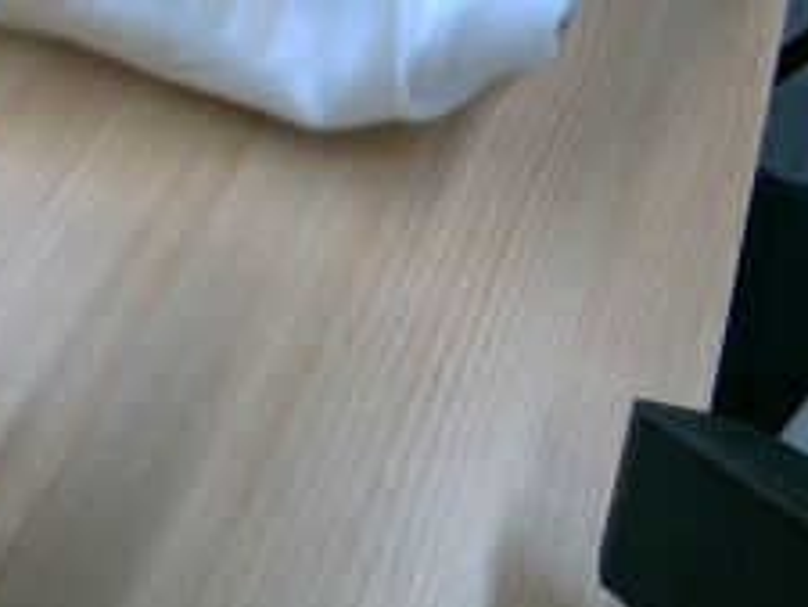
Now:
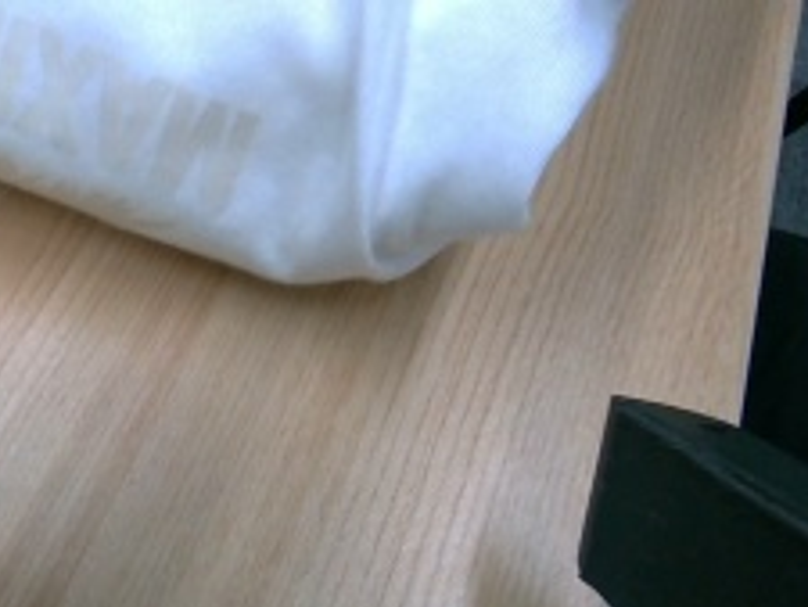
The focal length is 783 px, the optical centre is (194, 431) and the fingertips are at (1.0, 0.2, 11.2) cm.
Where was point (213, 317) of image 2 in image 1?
[247, 166]
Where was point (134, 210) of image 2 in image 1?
[179, 51]
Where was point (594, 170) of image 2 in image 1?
[606, 53]
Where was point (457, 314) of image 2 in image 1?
[477, 171]
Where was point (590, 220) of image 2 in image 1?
[603, 95]
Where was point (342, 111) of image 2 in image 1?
out of view
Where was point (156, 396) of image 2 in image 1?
[193, 230]
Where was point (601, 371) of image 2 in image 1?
[610, 223]
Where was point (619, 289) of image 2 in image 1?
[628, 155]
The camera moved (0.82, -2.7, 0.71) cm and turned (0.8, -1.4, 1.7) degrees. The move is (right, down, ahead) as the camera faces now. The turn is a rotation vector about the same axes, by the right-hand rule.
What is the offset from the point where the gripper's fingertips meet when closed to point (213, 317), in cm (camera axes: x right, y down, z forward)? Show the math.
Same point in image 1: (247, 166)
Lens distortion: small
Corrected for the turn = (247, 166) rotated by (-0.8, 1.4, -1.7) degrees = (258, 176)
Parallax in y = 176 - 317 = -141 px
Pixels from centre = 176 - 431 = -255 px
Depth = (focal length * move down - pixels from centre * move ahead) / parallax = (783 * (-2.7) - (-255) * 0.71) / (-141) = (-2114.1 - (-181.05)) / (-141) = -1933.05 / (-141) = 13.7 cm
Right of the camera = (x - centre x) * depth / focal length = (213 - 194) * 13.7 / 783 = 0.3 cm
Down from the camera = (y - centre y) * depth / focal length = (317 - 431) * 13.7 / 783 = -2.0 cm
Offset = (right, down, depth) - fingertips = (0.3, -2.0, 13.7) - (1.0, 0.2, 11.2) = (-0.7, -2.2, 2.5) cm
Would the fingertips close on that exact spot? no
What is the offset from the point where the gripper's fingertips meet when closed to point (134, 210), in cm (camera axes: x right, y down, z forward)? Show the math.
Same point in image 1: (179, 51)
Lens distortion: small
Corrected for the turn = (179, 51) rotated by (-0.8, 1.4, -1.7) degrees = (187, 65)
Parallax in y = 65 - 210 = -145 px
Pixels from centre = 65 - 431 = -366 px
Depth = (focal length * move down - pixels from centre * move ahead) / parallax = (783 * (-2.7) - (-366) * 0.71) / (-145) = (-2114.1 - (-259.86)) / (-145) = -1854.24 / (-145) = 12.8 cm
Right of the camera = (x - centre x) * depth / focal length = (134 - 194) * 12.8 / 783 = -1.0 cm
Down from the camera = (y - centre y) * depth / focal length = (210 - 431) * 12.8 / 783 = -3.6 cm
Offset = (right, down, depth) - fingertips = (-1.0, -3.6, 12.8) - (1.0, 0.2, 11.2) = (-2.0, -3.8, 1.6) cm
Would the fingertips close on that exact spot? no
